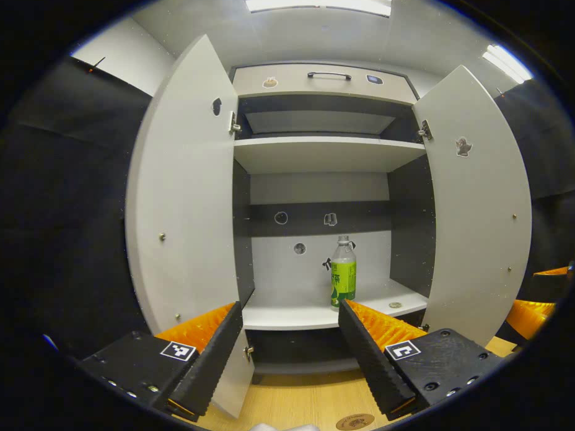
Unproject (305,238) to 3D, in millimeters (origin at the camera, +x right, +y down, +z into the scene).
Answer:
(59, 84, 651)

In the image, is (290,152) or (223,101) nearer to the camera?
(223,101)

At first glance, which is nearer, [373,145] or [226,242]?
[226,242]

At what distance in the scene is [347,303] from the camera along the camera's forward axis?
14.1cm

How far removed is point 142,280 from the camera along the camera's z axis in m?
0.124

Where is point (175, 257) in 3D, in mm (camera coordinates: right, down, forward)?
(-116, 48, 179)

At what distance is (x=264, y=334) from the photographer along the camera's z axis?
609mm

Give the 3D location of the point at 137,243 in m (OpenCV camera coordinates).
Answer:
(-0.121, 0.025, 0.127)

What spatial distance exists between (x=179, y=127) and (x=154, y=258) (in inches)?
6.30

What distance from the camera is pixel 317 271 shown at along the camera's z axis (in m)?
0.651

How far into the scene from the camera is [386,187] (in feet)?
2.155

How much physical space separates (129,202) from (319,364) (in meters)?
0.615

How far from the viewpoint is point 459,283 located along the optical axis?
10.81 inches

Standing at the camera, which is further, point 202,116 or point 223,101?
point 223,101

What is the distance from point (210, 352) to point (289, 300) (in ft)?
1.656

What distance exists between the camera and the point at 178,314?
0.525 ft

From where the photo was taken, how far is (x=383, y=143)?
0.389 metres

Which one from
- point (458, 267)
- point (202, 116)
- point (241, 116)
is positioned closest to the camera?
point (202, 116)

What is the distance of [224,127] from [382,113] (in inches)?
17.65

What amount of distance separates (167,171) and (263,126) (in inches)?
19.99

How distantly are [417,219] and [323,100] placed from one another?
44.8 cm

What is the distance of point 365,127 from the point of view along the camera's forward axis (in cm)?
58.9

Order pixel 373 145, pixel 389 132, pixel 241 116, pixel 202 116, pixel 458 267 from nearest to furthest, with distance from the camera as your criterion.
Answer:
pixel 202 116 < pixel 458 267 < pixel 373 145 < pixel 241 116 < pixel 389 132
